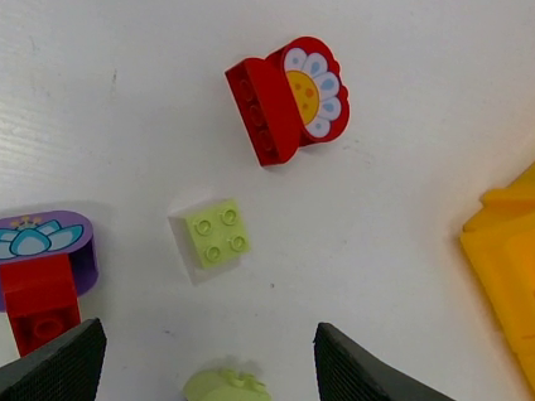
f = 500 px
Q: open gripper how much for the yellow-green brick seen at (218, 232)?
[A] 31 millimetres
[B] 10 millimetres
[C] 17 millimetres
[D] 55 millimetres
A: [A] 31 millimetres
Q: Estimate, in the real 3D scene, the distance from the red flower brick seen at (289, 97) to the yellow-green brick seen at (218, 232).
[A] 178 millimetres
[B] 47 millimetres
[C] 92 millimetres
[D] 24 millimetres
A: [C] 92 millimetres
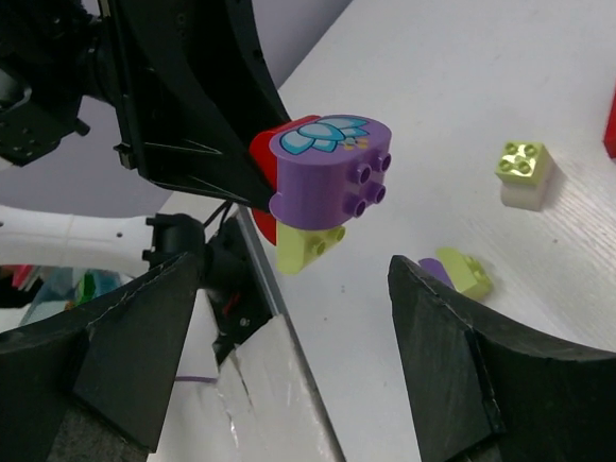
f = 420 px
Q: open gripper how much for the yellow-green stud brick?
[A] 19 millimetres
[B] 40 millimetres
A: [B] 40 millimetres
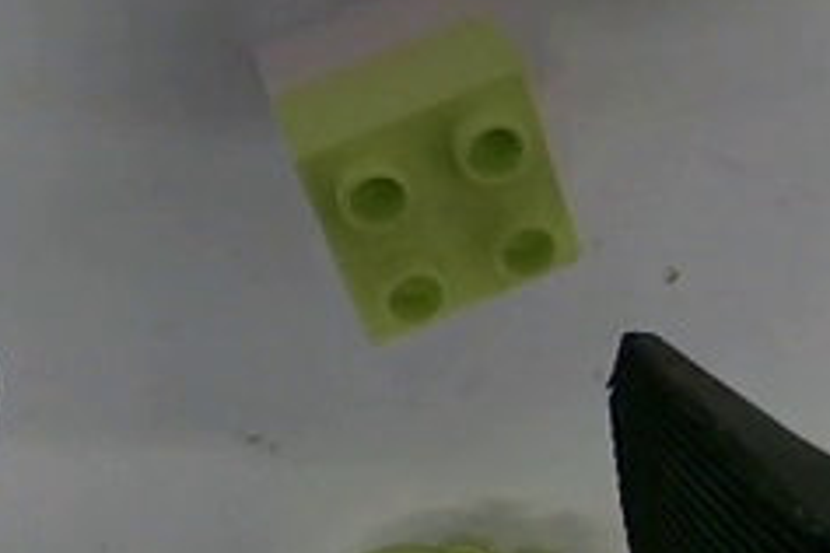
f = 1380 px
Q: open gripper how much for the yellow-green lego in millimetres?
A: 30 millimetres
